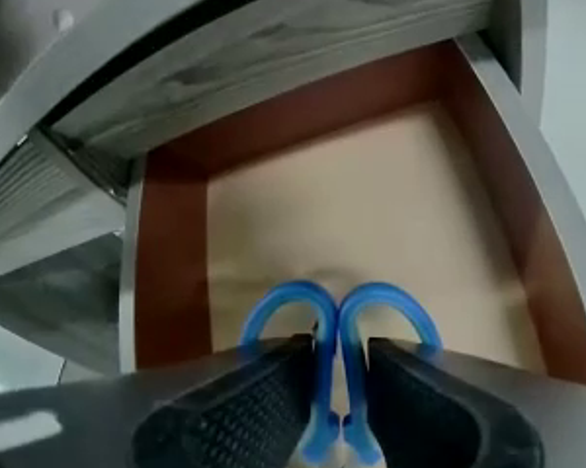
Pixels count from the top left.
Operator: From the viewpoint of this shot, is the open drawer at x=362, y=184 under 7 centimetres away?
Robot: no
